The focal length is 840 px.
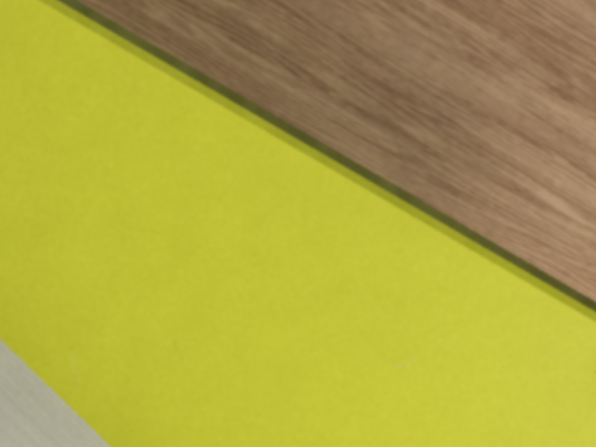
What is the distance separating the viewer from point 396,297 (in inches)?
8.43

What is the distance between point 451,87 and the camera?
1.13m

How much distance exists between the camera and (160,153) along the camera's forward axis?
0.20m

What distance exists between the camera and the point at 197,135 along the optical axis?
0.661 feet

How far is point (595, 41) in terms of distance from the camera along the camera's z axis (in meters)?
1.13

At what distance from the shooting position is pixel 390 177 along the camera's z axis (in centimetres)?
115.8

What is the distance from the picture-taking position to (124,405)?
218mm

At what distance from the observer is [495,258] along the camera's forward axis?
21.4cm
